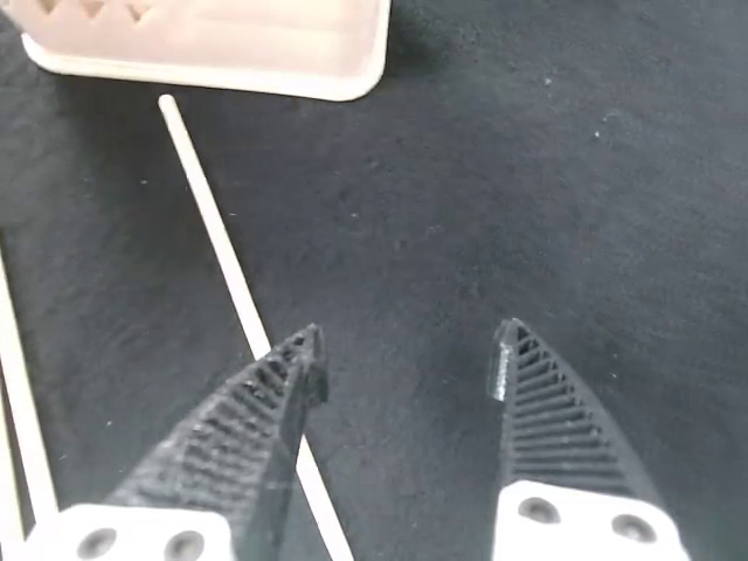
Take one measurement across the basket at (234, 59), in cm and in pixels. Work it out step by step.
True span ≈ 14.4 cm
Edge pixels: (26, 50), (386, 50)
Span in pixels = 386 - 26 = 360 px
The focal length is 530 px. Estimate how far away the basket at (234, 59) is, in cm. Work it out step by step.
Distance = focal length · true span / span in pixels = 530 · 14.4 / 360 = 21.2 cm
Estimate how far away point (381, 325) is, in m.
0.188
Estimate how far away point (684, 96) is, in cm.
21.5
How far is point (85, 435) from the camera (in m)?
0.177
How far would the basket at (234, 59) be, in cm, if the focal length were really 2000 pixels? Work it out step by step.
Distance = focal length · true span / span in pixels = 2000 · 14.4 / 360 = 80.0 cm
